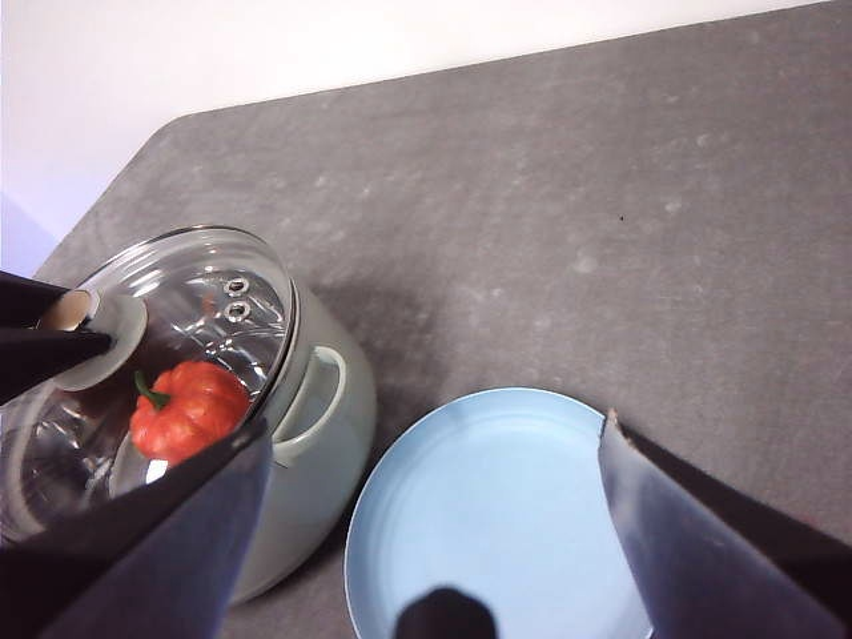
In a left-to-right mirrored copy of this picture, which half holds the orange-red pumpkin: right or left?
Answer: right
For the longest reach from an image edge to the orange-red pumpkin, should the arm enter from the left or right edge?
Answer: right
